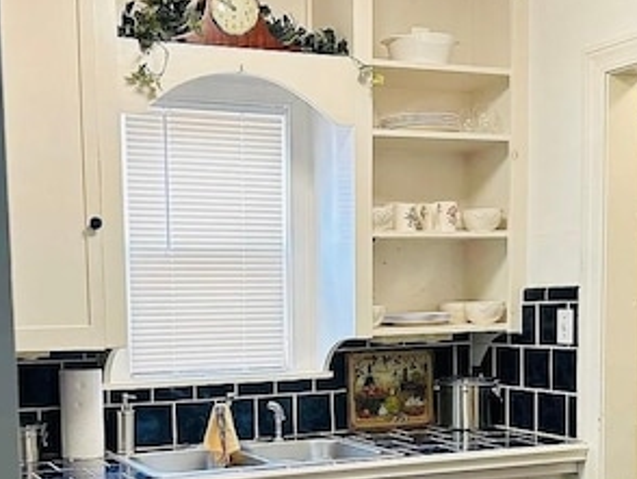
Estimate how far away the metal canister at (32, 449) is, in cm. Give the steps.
Edge pixels: (31, 422), (31, 470)
True span ≈ 15.0 cm
Span in pixels = 470 − 422 = 48 px
Focal length ≈ 990 px
Distance from the camera = focal length × true span / span in pixels = 990 × 15.0 / 48 = 309.4 cm
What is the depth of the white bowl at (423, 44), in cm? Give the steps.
Edge pixels: (381, 43), (453, 47)
True span ≈ 24.8 cm
Span in pixels = √((453 − 381)² + (47 − 43)²) = 72 px
Distance from the camera = focal length × true span / span in pixels = 990 × 24.8 / 72 = 341.0 cm
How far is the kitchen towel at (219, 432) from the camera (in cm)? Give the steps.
Edge pixels: (214, 402), (230, 464)
True span ≈ 21.4 cm
Span in pixels = √((230 − 214)² + (464 − 402)²) = 64 px
Distance from the camera = focal length × true span / span in pixels = 990 × 21.4 / 64 = 331.0 cm
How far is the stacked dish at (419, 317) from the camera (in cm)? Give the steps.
Edge pixels: (382, 319), (449, 318)
True span ≈ 24.0 cm
Span in pixels = √((449 − 382)² + (319 − 318)²) = 67 px
Distance from the camera = focal length × true span / span in pixels = 990 × 24.0 / 67 = 354.6 cm
